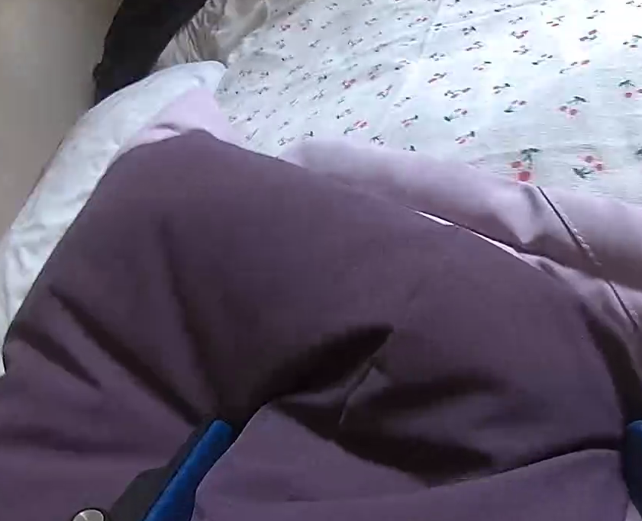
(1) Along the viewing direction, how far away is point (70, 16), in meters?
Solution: 0.754 m.
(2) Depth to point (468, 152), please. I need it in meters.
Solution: 0.213 m.
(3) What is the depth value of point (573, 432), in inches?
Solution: 3.4 in.
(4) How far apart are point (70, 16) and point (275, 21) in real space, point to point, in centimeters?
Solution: 50.9 cm.
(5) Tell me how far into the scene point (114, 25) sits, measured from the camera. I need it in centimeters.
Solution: 71.9 cm.
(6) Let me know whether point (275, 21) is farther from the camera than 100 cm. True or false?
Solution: False.
